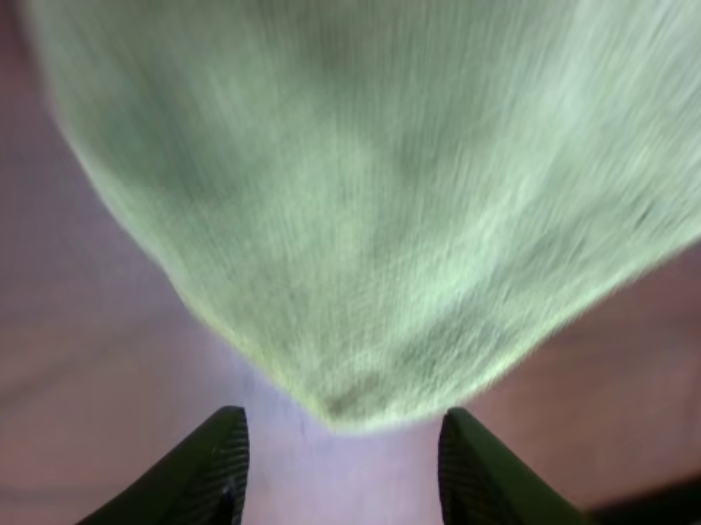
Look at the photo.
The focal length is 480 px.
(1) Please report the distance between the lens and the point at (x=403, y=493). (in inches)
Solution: 8.7
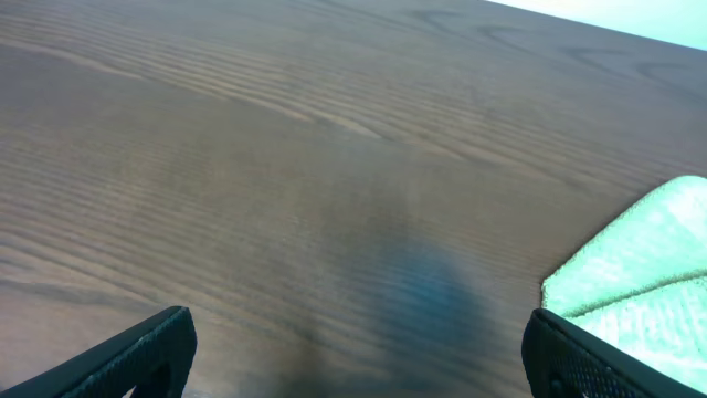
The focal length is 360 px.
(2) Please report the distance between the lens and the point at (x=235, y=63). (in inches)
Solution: 13.8
